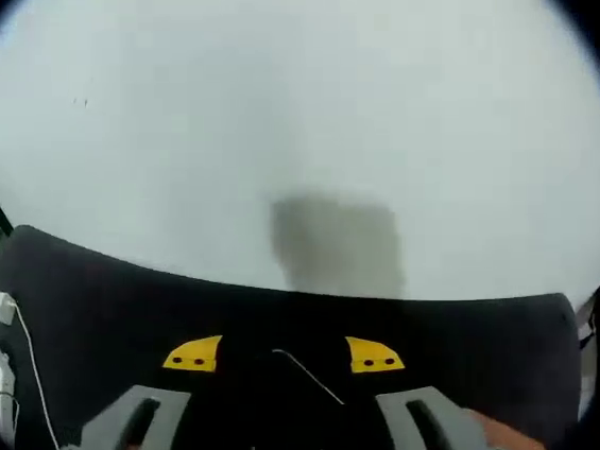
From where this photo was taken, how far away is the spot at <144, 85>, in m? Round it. Roughly 0.11 m
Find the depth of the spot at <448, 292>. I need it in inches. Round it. Roughly 6 in
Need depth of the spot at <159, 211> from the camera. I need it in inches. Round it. Roughly 6 in
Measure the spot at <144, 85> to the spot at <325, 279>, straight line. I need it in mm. Roughly 202 mm
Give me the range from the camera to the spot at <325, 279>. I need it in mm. Roughly 161 mm
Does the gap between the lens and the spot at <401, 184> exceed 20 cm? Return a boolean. False
